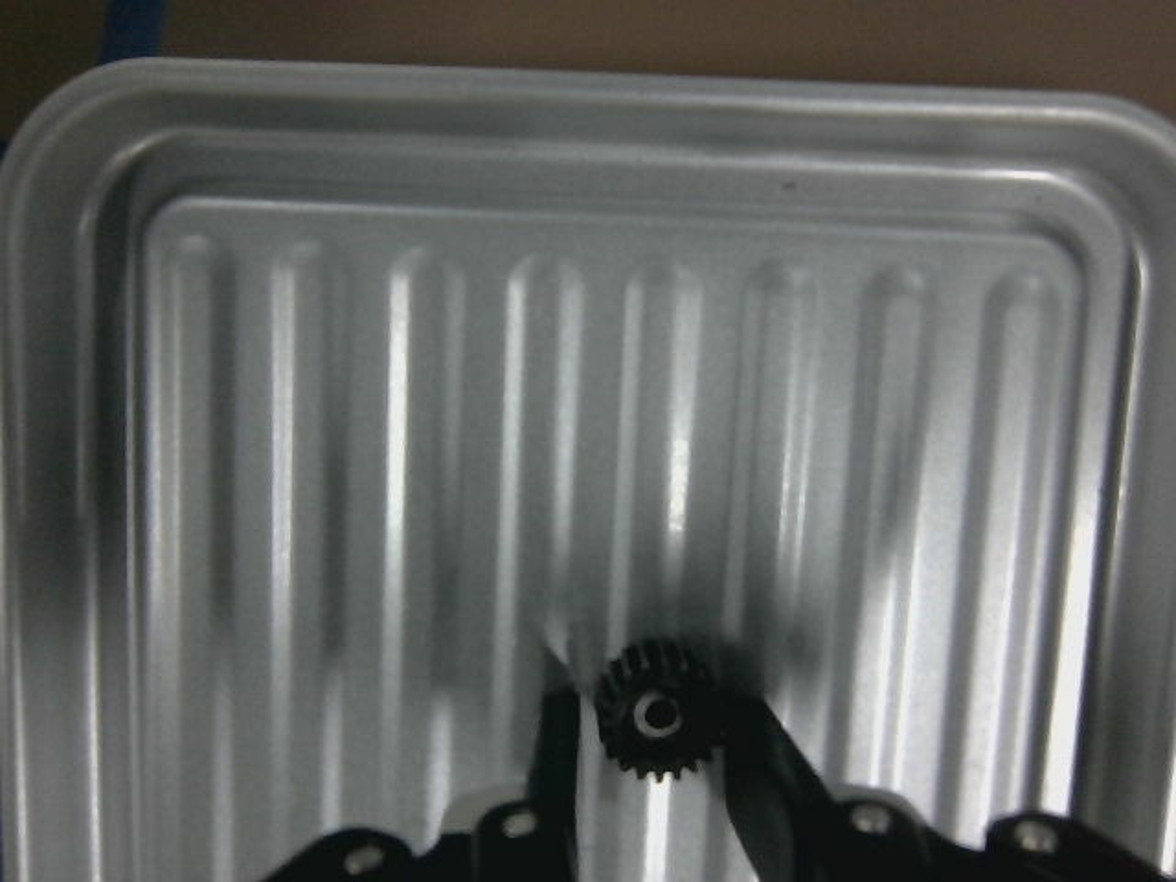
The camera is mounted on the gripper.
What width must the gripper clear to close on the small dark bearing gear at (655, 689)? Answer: 0.021 m
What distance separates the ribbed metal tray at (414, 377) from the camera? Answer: 0.145 m
